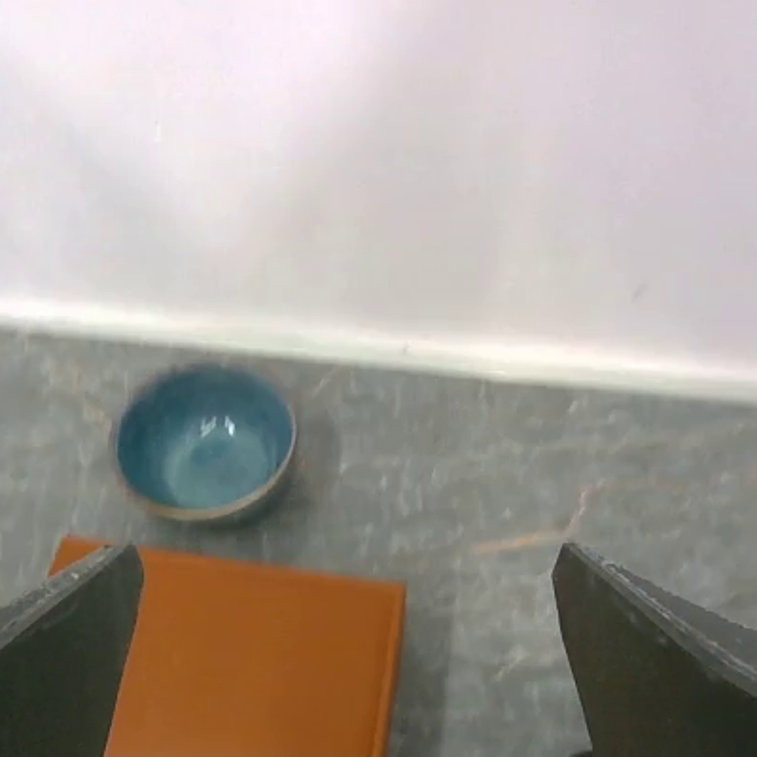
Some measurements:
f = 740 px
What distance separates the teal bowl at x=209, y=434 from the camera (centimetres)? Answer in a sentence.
In this image, the depth of the teal bowl at x=209, y=434 is roughly 61.4 cm.
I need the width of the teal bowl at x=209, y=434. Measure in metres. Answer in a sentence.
To fit around the teal bowl at x=209, y=434, the fingers should spread 0.136 m.
